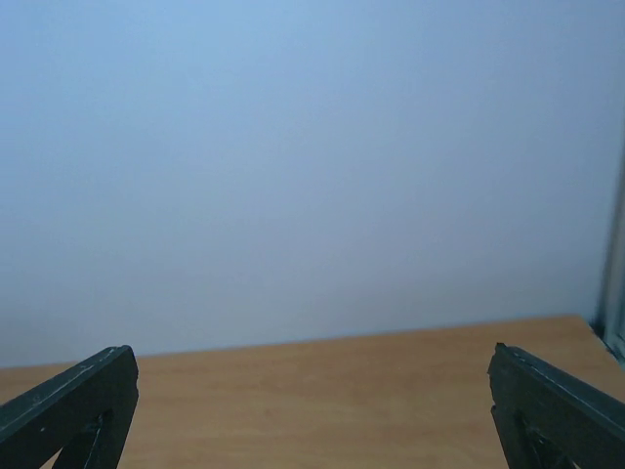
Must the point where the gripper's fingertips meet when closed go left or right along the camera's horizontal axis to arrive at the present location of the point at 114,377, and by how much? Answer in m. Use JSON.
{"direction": "left", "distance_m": 0.044}

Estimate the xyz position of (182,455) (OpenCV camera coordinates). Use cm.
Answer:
(-14.9, 26.1, 44.4)

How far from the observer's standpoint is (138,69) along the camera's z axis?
415 mm

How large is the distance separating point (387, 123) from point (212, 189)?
0.728ft

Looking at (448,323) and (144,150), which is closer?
(144,150)

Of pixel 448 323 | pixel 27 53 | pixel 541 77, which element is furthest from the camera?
pixel 448 323

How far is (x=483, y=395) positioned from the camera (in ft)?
1.408

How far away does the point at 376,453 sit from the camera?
39.7cm

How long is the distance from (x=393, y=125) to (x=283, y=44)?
5.60 inches

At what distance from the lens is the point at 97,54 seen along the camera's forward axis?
412 mm

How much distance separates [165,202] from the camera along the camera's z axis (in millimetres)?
489

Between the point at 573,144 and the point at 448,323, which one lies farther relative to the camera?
the point at 448,323

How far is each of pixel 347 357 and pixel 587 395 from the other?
1.561ft

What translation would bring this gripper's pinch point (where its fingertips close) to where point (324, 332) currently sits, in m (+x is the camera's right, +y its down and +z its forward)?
(0.021, 0.114, 0.466)

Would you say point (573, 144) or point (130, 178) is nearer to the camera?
point (573, 144)

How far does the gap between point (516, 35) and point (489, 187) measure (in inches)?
6.13

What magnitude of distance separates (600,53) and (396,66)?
7.56 inches

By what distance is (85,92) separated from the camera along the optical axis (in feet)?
1.415

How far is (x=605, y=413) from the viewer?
0.062 m

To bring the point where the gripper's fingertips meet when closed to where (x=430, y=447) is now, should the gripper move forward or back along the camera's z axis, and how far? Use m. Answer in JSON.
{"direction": "forward", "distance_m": 0.296}

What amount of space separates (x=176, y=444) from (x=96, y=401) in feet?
1.498

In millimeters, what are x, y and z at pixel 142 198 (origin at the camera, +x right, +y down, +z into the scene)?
(-214, -42, 488)

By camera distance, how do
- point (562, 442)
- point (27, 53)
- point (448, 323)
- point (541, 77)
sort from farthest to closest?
point (448, 323)
point (27, 53)
point (541, 77)
point (562, 442)

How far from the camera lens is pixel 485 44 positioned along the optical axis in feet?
1.222

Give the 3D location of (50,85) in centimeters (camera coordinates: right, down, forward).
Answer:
(-29.4, -16.6, 43.1)

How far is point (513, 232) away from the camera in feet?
1.511

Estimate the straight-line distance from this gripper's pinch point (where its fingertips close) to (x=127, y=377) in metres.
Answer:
0.044
